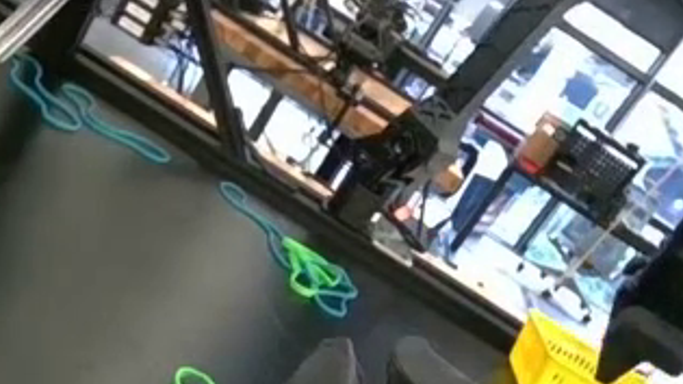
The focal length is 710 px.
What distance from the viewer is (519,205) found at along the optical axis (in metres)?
3.51

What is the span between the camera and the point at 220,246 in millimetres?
573

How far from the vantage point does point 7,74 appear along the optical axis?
2.120 feet

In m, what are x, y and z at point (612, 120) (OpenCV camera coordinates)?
(1.313, -0.341, 3.517)

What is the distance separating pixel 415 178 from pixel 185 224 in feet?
0.91

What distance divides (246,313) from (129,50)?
454 millimetres

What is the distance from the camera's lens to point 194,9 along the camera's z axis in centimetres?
70.3

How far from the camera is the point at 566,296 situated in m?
3.54

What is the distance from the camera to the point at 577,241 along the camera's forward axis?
3.50 metres

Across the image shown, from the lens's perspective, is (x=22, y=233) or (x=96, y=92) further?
(x=96, y=92)

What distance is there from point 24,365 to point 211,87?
0.46 m

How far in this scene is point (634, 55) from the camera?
11.410 ft

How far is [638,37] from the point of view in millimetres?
3468

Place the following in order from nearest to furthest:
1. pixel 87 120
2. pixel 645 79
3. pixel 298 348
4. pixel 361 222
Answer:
pixel 298 348, pixel 87 120, pixel 361 222, pixel 645 79

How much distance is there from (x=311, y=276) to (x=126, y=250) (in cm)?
19.5

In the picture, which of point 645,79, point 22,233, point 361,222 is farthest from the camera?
point 645,79

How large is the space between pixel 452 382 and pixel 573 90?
11.941ft

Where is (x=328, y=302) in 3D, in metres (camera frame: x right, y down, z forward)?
(-0.012, 0.095, 0.597)

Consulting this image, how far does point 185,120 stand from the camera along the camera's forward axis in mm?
775

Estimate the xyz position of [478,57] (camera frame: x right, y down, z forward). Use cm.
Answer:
(13.5, -13.3, 72.6)

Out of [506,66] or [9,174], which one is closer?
[9,174]

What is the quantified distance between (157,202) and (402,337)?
247mm

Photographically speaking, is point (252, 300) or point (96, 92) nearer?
point (252, 300)
